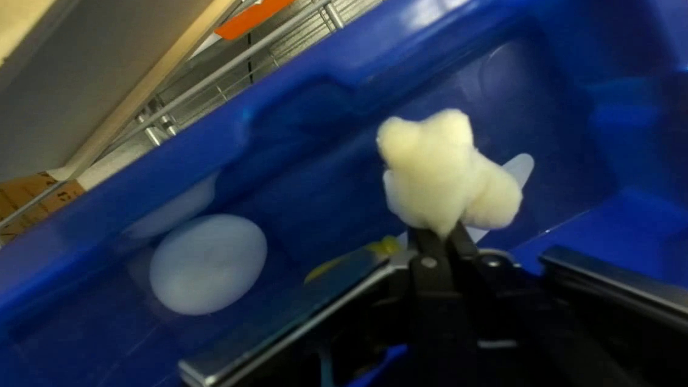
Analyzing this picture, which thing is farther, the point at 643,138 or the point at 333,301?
the point at 643,138

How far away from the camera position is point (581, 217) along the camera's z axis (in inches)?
8.36

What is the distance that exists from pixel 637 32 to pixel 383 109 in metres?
0.102

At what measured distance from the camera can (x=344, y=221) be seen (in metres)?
0.225

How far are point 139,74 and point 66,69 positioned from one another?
0.055 metres

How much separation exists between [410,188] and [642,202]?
0.117m

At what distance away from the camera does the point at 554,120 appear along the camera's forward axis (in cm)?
20.7

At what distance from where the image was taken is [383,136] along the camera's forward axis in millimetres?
160

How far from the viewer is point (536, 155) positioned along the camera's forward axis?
210 mm

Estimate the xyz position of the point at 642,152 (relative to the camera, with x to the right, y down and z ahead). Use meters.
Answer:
(0.126, -0.017, 0.185)

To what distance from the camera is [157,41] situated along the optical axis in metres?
0.207

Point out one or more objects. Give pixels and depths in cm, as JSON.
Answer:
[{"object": "tray", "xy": [318, 173], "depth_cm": 22.1}]

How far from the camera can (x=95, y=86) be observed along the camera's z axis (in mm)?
196

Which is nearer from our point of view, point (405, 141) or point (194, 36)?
point (405, 141)

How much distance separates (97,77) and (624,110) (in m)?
0.219

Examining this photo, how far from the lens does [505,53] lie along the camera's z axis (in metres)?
0.202

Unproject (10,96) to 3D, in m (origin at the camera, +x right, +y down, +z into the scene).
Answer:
(-0.112, -0.033, 0.155)

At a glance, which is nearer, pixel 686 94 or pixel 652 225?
pixel 686 94
